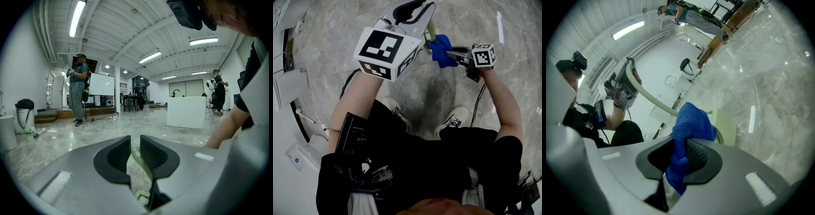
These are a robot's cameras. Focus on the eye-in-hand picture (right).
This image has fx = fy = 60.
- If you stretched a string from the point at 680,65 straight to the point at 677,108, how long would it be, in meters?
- It's about 2.102 m.
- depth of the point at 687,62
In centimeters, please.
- Estimated at 174.7 cm.
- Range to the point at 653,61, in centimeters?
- The point at 653,61 sits about 226.7 cm away.
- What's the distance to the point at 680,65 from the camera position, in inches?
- About 100.2 in.
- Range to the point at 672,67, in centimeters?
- Maybe 245.5 cm.
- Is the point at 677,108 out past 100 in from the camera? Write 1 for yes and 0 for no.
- 0
